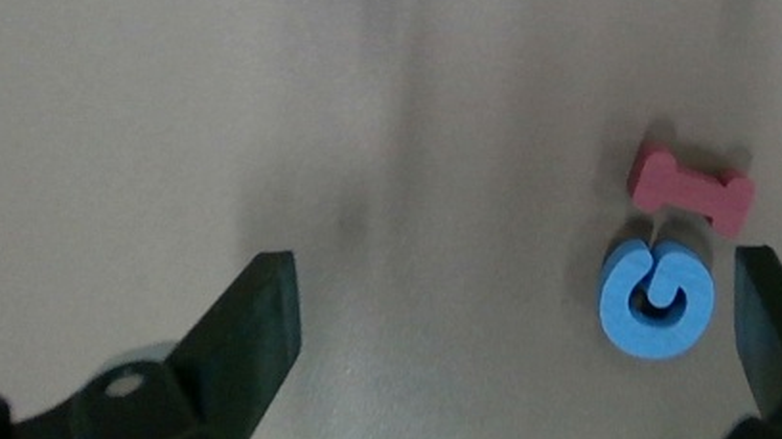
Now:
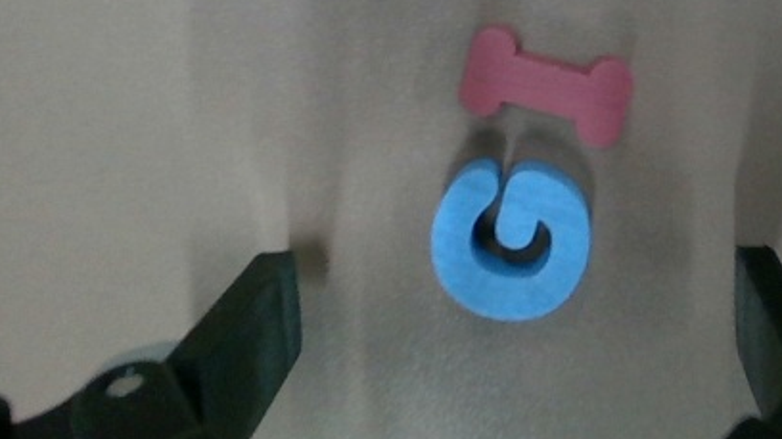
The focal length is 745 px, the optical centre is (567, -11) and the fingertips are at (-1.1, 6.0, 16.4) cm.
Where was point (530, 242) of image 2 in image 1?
[671, 302]
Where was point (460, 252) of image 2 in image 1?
[621, 308]
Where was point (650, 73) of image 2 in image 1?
[771, 190]
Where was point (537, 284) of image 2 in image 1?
[673, 333]
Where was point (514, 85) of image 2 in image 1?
[673, 191]
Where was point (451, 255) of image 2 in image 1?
[613, 311]
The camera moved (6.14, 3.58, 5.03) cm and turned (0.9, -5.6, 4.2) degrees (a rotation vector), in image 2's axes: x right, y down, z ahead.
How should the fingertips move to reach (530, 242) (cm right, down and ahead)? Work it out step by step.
Same point in image 1: (671, 302)
Lens distortion: small
With the camera's turn undone = (671, 302) rotated by (-0.9, 5.6, -4.2) degrees = (771, 311)
Parallax in x = 771 − 530 = 241 px
Pixels from centre = 771 − 567 = 204 px
Depth = (focal length × move right − pixels from centre × move ahead) / parallax = (745 × 6.14 − 204 × 5.03) / 241 = (4574.3 − 1026.12) / 241 = 3548.18 / 241 = 14.7 cm
Right of the camera = (x − centre x) × depth / focal length = (530 − 567) × 14.7 / 745 = -0.7 cm
Down from the camera = (y − centre y) × depth / focal length = (242 − (-11)) × 14.7 / 745 = 5.0 cm
Offset = (right, down, depth) − fingertips = (-0.7, 5.0, 14.7) − (-1.1, 6.0, 16.4) = (0.4, -1.0, -1.7) cm
Would the fingertips close on that exact spot? maybe
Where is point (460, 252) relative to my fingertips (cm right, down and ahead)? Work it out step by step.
Same point in image 1: (621, 308)
Lens distortion: small
With the camera's turn undone = (621, 308) rotated by (-0.9, 5.6, -4.2) degrees = (720, 319)
Parallax in x = 720 − 460 = 260 px
Pixels from centre = 720 − 567 = 153 px
Depth = (focal length × move right − pixels from centre × move ahead) / parallax = (745 × 6.14 − 153 × 5.03) / 260 = (4574.3 − 769.59) / 260 = 3804.71 / 260 = 14.6 cm
Right of the camera = (x − centre x) × depth / focal length = (460 − 567) × 14.6 / 745 = -2.1 cm
Down from the camera = (y − centre y) × depth / focal length = (252 − (-11)) × 14.6 / 745 = 5.2 cm
Offset = (right, down, depth) − fingertips = (-2.1, 5.2, 14.6) − (-1.1, 6.0, 16.4) = (-1.0, -0.8, -1.8) cm
Would the fingertips close on that exact spot? maybe
